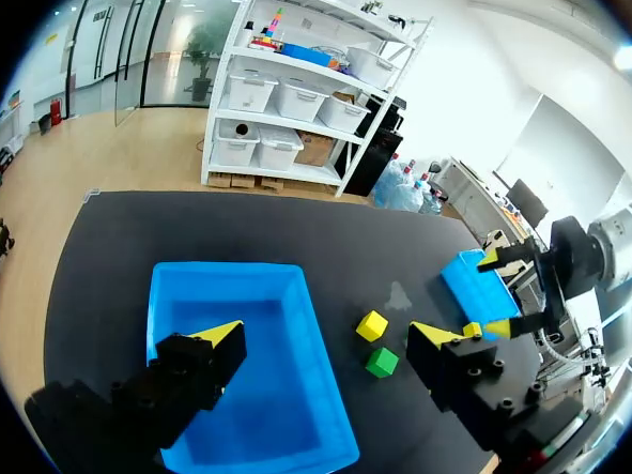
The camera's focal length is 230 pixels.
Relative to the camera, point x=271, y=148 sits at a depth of 5 feet.
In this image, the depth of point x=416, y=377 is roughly 1 foot.
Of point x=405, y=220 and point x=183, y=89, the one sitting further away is point x=183, y=89.
